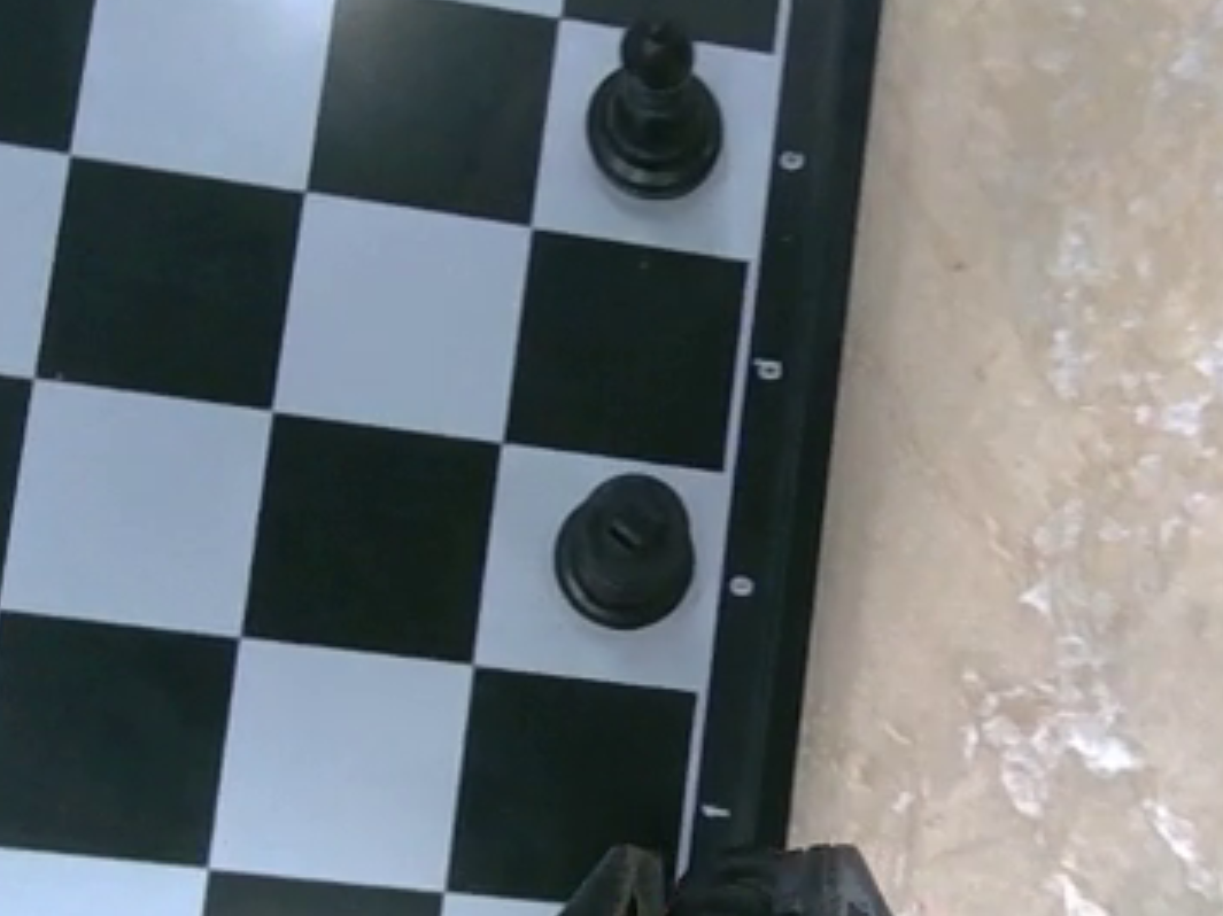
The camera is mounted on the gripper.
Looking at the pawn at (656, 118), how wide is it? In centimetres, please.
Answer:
Around 1.8 cm across.
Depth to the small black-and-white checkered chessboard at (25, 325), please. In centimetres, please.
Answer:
The small black-and-white checkered chessboard at (25, 325) sits about 19.9 cm away.
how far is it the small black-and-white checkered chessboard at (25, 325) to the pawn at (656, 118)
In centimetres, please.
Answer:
roughly 9.0 cm
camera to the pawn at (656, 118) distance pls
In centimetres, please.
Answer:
It's 20.5 cm away.
